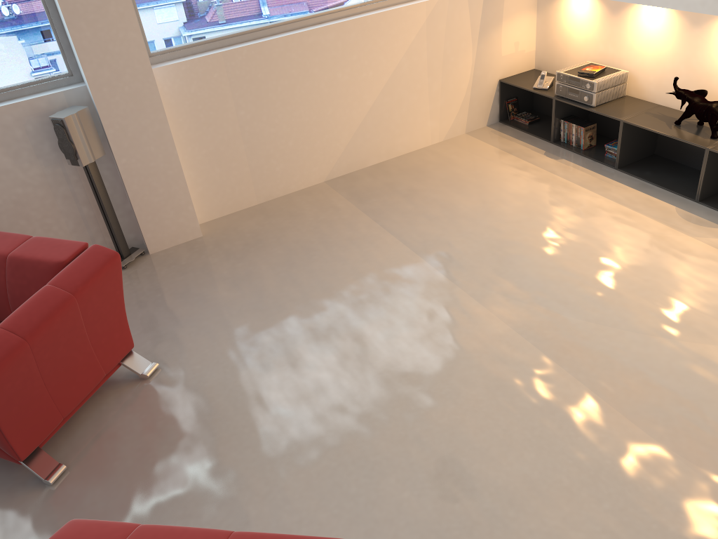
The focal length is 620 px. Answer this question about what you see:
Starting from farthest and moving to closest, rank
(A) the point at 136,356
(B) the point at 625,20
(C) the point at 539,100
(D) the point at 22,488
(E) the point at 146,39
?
(C) the point at 539,100 > (B) the point at 625,20 > (E) the point at 146,39 > (A) the point at 136,356 > (D) the point at 22,488

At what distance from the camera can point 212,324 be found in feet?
12.2

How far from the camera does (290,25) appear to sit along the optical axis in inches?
180

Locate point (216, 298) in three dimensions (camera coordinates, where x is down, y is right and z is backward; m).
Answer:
(0.18, -0.91, -3.95)

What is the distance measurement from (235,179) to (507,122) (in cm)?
259

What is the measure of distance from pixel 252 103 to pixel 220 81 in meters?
0.29

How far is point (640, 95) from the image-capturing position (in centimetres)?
480

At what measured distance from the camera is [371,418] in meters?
2.96

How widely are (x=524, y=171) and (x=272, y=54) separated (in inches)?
83.3

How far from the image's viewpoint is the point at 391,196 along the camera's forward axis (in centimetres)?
482

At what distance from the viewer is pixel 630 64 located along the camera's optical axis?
478cm

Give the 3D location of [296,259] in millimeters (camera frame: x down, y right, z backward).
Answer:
(-69, -421, -4220)

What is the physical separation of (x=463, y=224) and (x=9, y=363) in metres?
2.88

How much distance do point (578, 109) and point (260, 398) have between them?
3691mm

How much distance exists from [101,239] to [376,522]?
3.04 metres

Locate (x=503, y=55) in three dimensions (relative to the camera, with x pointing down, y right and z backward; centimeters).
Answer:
(-188, 127, -547)

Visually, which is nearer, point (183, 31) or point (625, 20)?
point (183, 31)

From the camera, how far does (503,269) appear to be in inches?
151

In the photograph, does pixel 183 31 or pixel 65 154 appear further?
pixel 183 31

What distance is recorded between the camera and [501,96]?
5.65 meters

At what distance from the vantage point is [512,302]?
3.56 m

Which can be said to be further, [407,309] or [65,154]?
[65,154]

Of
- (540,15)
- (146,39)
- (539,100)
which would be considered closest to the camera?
(146,39)
